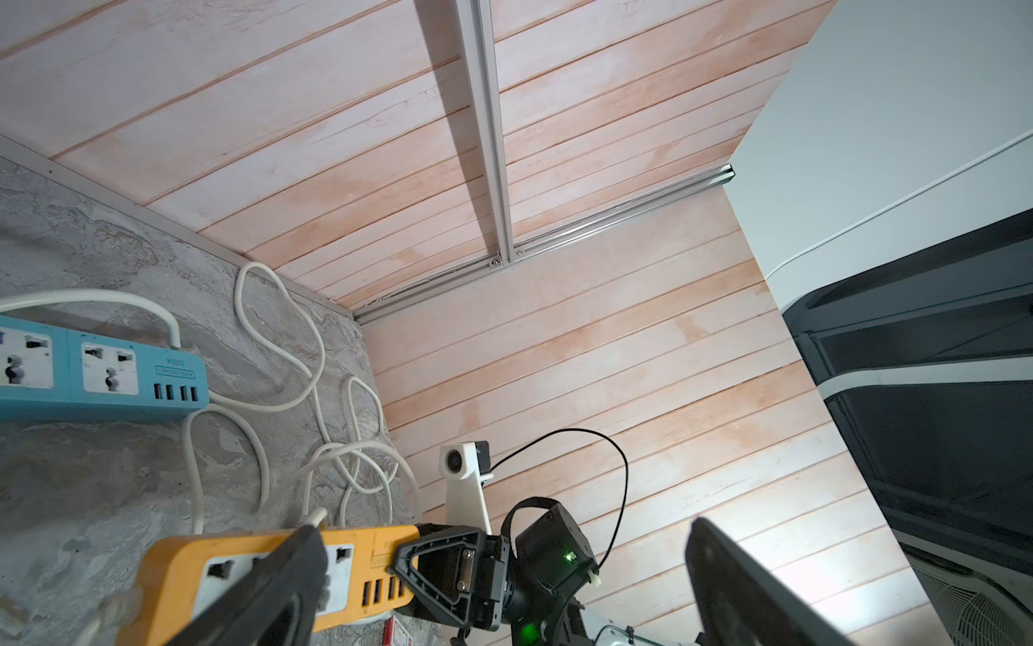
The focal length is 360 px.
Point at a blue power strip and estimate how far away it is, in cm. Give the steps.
Position in the image: (87, 366)
Edge pixels: (104, 337), (104, 420)
Span in pixels = 420 - 337 = 83 px
Physical span: about 5.6 cm
Depth = focal length * physical span / span in pixels = 360 * 5.6 / 83 = 24.3 cm
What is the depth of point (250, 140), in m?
0.379
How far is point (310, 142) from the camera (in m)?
0.410
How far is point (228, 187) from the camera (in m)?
0.417
